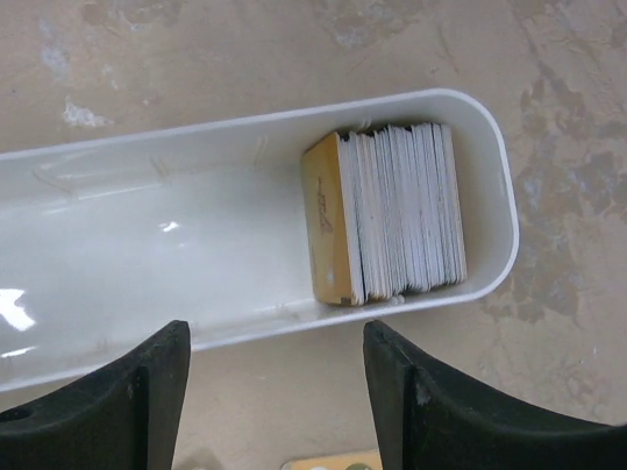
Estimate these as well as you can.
Report the distance the white bin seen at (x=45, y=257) lies ahead of the fingertips along the gripper's heading. Report lengths in metres. Number only. Answer: 0.097
Do we move right or left to line up with the white bin? Answer: left
